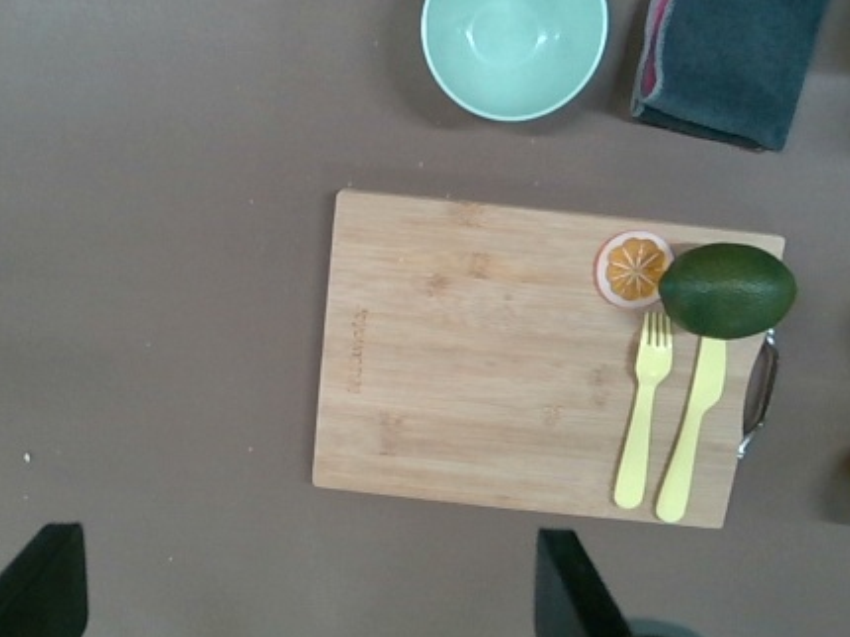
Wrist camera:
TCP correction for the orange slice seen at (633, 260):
0.207 m to the right, 0.020 m up.
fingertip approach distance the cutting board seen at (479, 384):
0.415 m.
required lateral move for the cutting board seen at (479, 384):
Right.
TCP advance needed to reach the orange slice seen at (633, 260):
0.394 m.
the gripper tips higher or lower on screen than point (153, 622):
Higher.
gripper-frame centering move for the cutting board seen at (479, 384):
0.099 m to the right, 0.078 m down.
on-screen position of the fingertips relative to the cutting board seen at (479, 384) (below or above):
Below.
